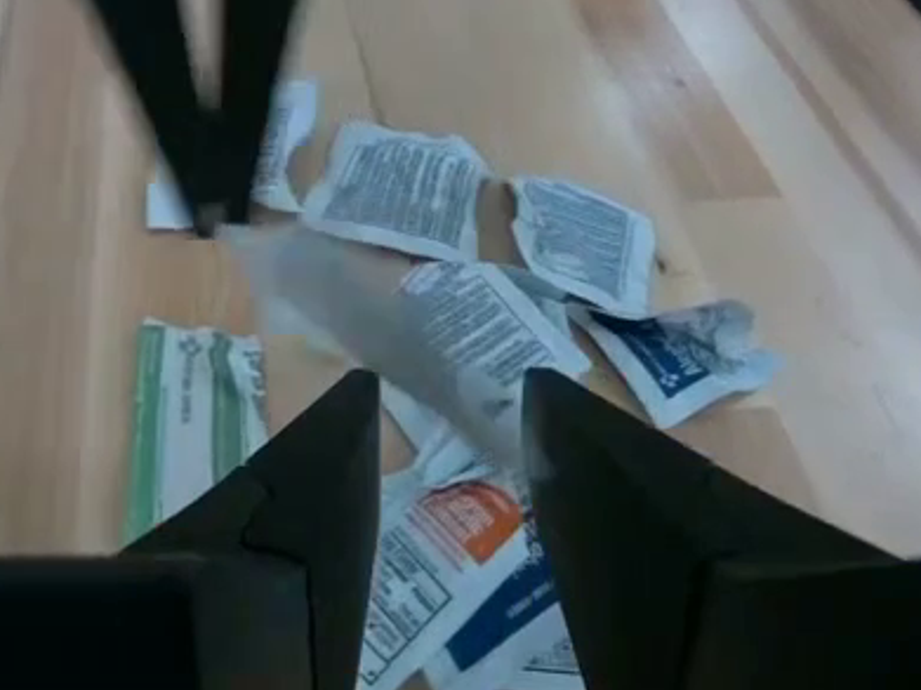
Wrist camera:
| forward gap from the jaw tips along the approach axis to the blue-printed packet at (x=688, y=361) | 8.7 cm |
| lateral correction for the blue-printed packet at (x=688, y=361) | right |
